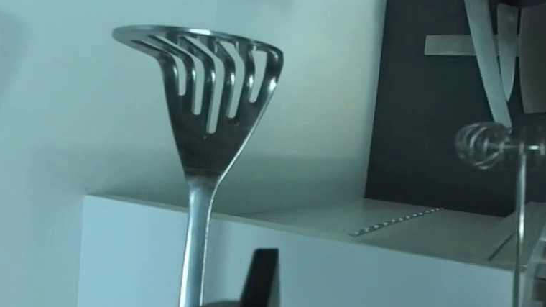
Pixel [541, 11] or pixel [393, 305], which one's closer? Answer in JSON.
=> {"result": "pixel [393, 305]"}
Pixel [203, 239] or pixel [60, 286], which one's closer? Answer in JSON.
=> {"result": "pixel [203, 239]"}
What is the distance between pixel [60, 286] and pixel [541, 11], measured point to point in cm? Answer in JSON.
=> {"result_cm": 77.6}
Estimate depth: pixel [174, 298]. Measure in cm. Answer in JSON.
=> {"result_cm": 36.7}
